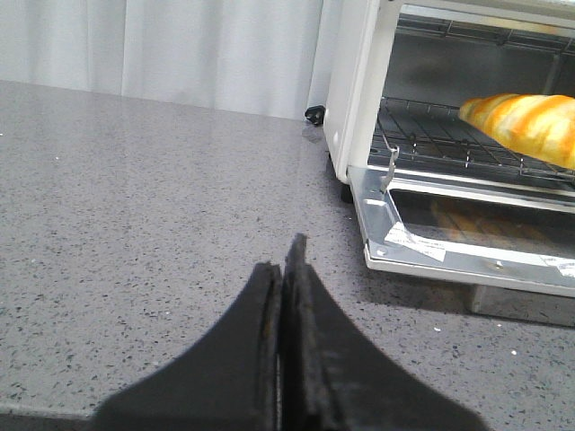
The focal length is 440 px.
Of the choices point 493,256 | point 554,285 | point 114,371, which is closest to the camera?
point 114,371

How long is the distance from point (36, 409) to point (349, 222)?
274 millimetres

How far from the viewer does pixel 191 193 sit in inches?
16.25

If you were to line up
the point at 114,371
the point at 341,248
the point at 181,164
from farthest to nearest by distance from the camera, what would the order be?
the point at 181,164 → the point at 341,248 → the point at 114,371

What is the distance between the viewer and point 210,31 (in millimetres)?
719

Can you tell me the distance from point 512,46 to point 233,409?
62.0cm

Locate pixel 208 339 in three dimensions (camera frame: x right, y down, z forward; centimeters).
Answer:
(-1.4, 2.6, 7.8)

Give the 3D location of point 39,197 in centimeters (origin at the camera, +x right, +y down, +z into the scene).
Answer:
(-20.3, 0.1, 36.3)

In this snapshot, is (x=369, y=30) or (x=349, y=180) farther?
(x=349, y=180)

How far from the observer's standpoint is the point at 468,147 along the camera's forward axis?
565 millimetres

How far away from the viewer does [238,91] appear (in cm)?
75.9

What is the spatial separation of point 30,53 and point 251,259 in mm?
626

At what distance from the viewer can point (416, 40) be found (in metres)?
0.58

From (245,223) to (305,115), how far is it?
0.43 metres

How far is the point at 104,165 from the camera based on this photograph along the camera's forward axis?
0.45m

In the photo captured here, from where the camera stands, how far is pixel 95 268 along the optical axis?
28.1cm

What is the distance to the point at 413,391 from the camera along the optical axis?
0.209 ft

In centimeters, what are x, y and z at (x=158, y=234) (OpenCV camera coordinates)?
(-9.7, 2.9, 33.0)

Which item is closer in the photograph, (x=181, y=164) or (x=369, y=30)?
(x=369, y=30)

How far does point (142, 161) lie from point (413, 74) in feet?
1.22

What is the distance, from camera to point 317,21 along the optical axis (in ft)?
2.35

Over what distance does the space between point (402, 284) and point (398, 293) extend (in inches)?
0.52

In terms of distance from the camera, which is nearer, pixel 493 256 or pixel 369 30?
pixel 493 256
